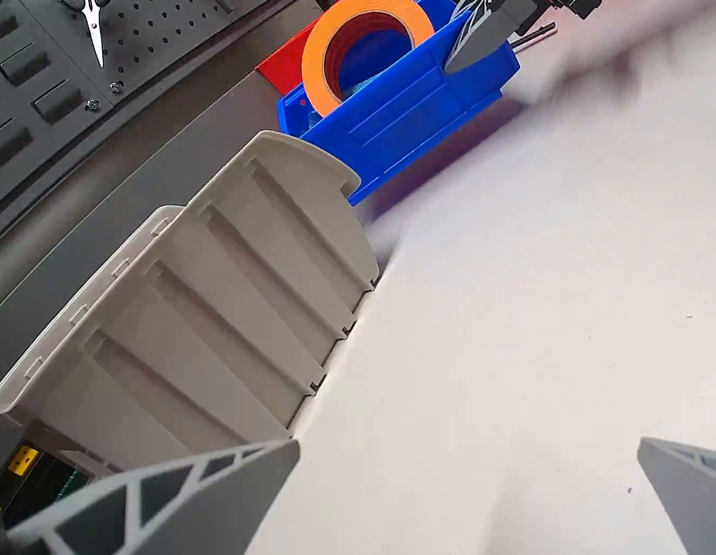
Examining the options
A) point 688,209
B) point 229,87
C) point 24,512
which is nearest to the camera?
point 688,209

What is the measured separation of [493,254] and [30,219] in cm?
45.0

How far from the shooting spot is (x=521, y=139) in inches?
15.47

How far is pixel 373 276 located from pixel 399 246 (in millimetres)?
39

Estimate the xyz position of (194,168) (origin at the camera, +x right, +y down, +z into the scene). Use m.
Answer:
(-0.180, -0.120, 0.598)

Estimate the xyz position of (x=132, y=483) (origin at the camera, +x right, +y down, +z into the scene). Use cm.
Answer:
(-3.5, 3.1, 8.1)

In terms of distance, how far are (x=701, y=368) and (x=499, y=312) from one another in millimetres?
111

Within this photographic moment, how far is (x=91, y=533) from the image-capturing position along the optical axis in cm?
7.3

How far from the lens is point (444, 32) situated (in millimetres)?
376

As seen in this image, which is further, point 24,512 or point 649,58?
point 24,512

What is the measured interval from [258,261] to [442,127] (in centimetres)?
20.5

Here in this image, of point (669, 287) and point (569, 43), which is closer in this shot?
point (669, 287)

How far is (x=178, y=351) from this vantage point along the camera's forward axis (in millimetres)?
266

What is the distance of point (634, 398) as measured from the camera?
165 millimetres

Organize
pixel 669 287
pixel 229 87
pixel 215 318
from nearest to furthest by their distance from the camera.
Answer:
pixel 669 287
pixel 215 318
pixel 229 87

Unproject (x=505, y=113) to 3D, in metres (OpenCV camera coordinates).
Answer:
(0.129, -0.149, 0.458)

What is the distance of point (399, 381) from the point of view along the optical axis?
27.0 cm

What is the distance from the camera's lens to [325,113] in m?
0.44

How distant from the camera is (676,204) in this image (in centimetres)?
22.1

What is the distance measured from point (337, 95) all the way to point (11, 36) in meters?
0.35

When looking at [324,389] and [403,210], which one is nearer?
[324,389]

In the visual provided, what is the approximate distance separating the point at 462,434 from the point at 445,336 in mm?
69

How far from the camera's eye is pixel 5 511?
0.48 meters
